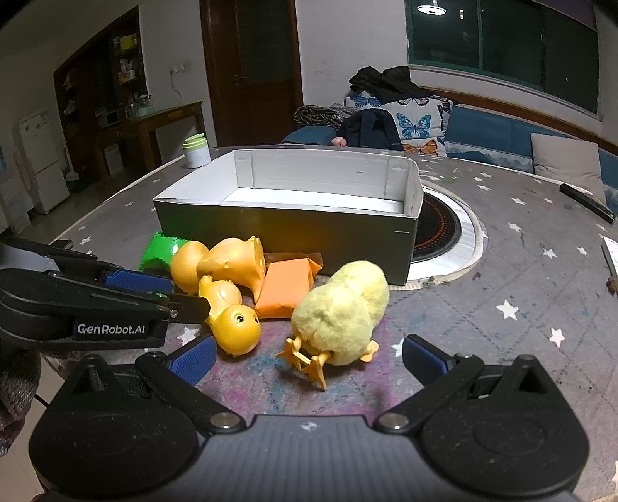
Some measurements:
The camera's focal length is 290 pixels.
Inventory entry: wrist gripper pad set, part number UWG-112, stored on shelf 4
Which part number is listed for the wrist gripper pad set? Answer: UWG-112
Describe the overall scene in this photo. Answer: Black robotic grippers with blue pads reach over a table covered with a grey, star-patterned cloth. A few yellow toys and some orange and green objects sit in front of an open box. Behind the table are a blue sofa with cushions, a dark window and a wooden door.
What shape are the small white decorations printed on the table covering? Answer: They are shaped like stars.
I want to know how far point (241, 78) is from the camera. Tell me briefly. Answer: Roughly 212.1 cm.
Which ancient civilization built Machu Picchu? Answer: The Inca
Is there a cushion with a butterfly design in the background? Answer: Yes, there is.
